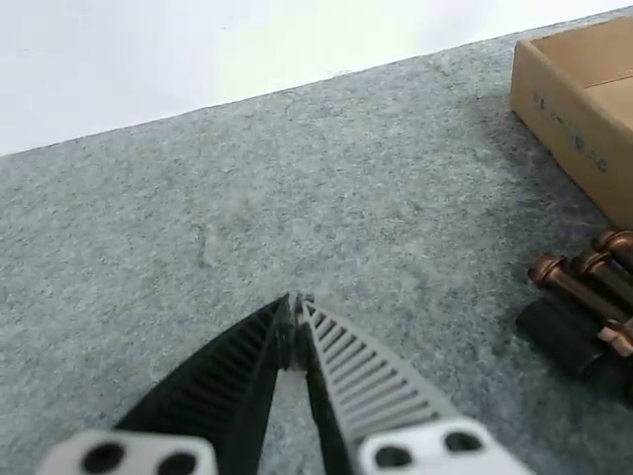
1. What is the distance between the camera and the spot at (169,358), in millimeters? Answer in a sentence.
From where the picture was taken, the spot at (169,358) is about 248 millimeters away.
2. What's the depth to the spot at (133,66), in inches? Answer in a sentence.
In this image, the depth of the spot at (133,66) is roughly 16.7 inches.
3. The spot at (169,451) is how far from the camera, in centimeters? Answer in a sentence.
Looking through the camera, the spot at (169,451) is about 7.1 centimeters away.
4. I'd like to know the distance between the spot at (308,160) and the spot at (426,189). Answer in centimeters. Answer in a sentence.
The distance separating the spot at (308,160) and the spot at (426,189) is roughly 10.2 centimeters.
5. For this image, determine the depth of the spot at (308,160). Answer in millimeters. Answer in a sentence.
The range from the camera to the spot at (308,160) is 356 millimeters.
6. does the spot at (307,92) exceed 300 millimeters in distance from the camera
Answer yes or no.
Yes.
